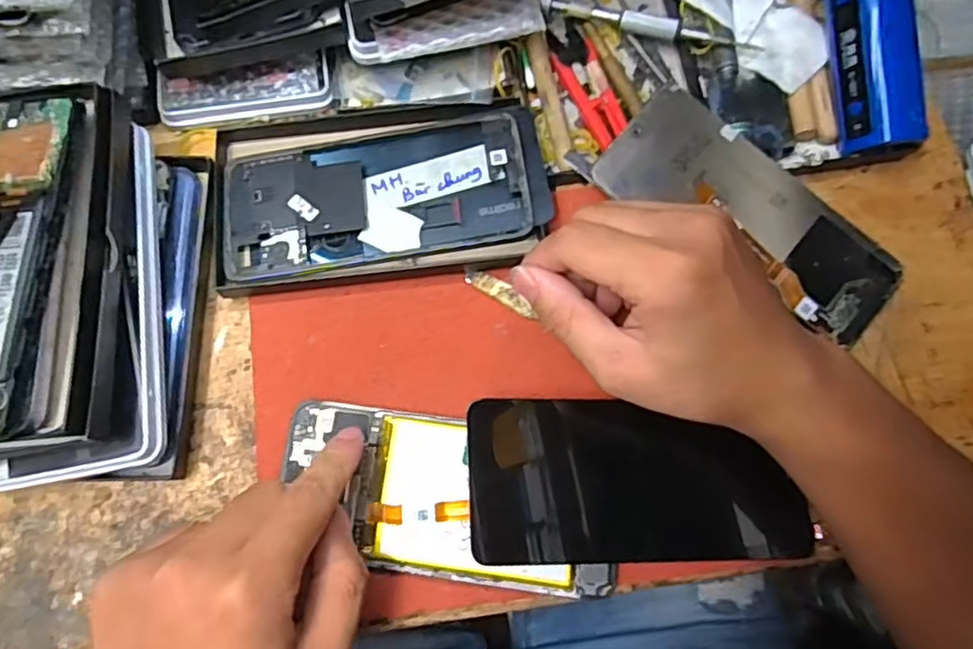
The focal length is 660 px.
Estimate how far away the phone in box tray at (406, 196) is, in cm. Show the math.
Edges: (219, 237), (547, 172)
Physical span ≈ 18.0 cm
Span in the image = sqrt((547 - 219)^2 + (237 - 172)^2) = 334 px
Distance from the camera = focal length * physical span / span in the image = 660 * 18.0 / 334 = 35.6 cm
